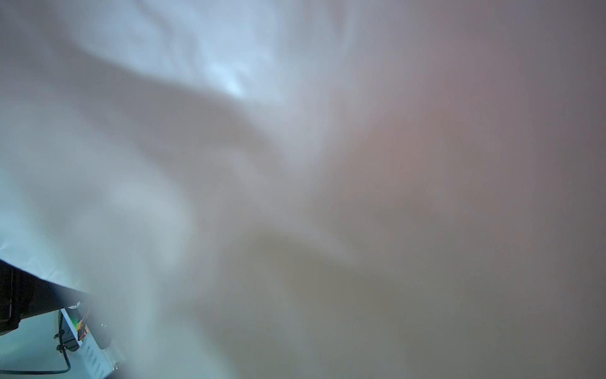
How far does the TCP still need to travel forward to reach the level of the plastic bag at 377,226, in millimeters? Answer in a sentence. To be level with the plastic bag at 377,226, the gripper must still advance 85 millimeters.
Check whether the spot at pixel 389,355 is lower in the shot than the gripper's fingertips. Yes.
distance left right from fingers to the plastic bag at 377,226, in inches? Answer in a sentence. The TCP must translate sideways to align with the plastic bag at 377,226, by 2.6 inches to the right.
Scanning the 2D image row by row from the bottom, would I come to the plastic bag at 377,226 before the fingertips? No.
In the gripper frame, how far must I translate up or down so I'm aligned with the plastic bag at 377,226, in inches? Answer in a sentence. The gripper's vertical error to the plastic bag at 377,226, expressed in its own frame, is 0.9 inches down.
